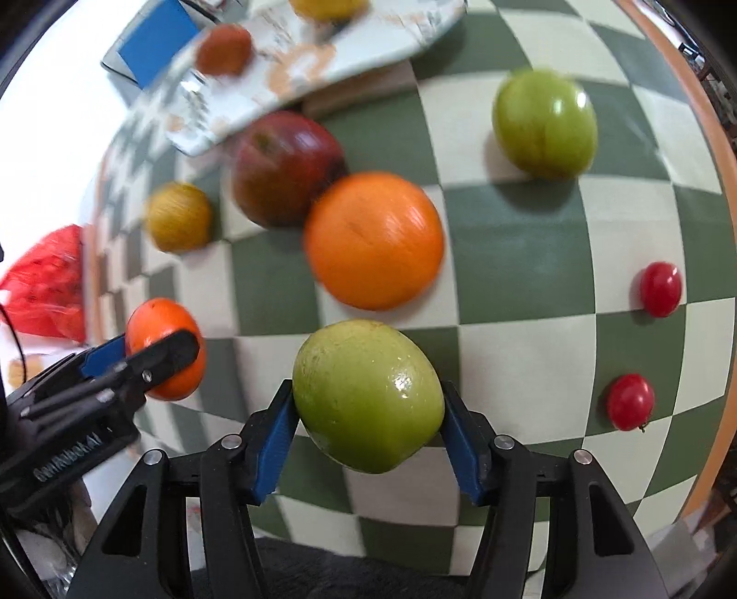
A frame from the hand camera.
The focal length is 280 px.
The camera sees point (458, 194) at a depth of 13.5 centimeters.
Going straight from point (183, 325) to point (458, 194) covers 15.8 centimeters.
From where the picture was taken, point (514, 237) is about 12.8 centimeters away.
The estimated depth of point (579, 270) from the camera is 11.6 centimeters.
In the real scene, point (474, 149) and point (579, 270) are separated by 8.6 centimeters, point to point.
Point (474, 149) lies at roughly 12.8 centimeters from the camera.
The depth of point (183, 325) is 12.4 centimeters.
